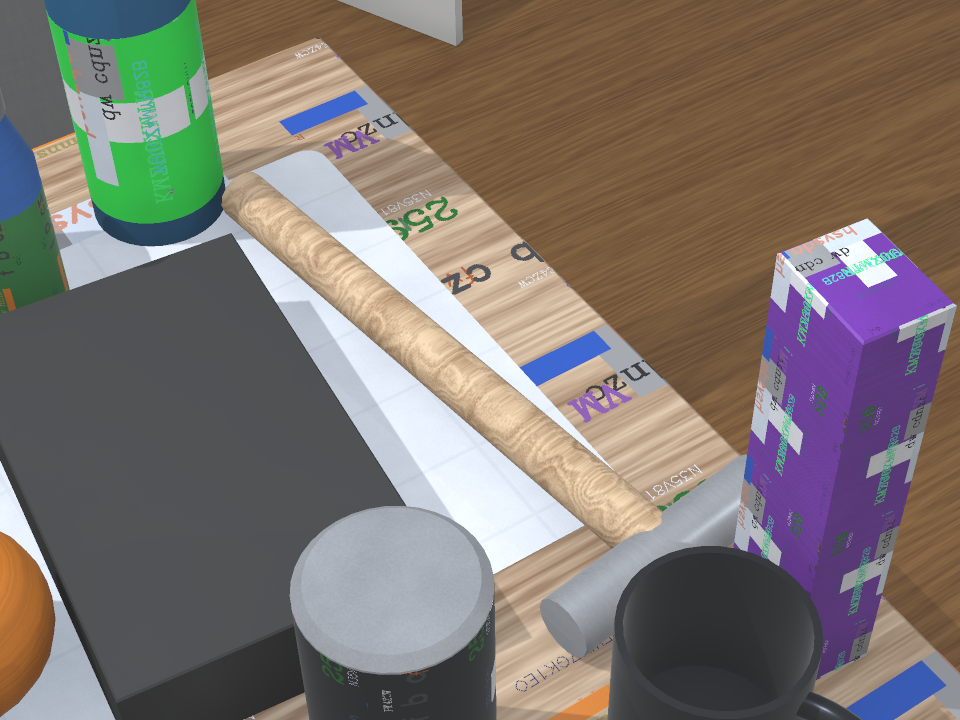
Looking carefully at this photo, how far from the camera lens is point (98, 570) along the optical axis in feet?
2.148

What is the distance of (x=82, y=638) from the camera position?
666 mm

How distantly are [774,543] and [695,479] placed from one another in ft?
0.362

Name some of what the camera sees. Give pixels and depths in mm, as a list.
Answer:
- hammer [500,421]: 734 mm

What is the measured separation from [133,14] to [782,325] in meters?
0.337

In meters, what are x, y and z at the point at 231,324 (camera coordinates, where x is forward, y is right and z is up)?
(0.743, -0.106, 0.015)

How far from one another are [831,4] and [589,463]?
4.855 feet

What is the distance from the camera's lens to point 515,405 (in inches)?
28.98

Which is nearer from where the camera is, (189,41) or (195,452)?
(195,452)

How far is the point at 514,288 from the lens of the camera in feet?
2.696

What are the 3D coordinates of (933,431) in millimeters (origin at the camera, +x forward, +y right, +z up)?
(1605, 420, -66)

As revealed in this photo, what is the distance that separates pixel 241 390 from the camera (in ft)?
2.351

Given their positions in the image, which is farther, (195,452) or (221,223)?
(221,223)

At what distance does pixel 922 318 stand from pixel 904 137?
142.1cm

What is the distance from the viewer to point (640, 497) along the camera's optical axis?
703mm

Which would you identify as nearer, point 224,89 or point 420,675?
point 420,675

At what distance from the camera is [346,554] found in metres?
0.564

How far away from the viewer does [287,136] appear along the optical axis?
0.902 metres
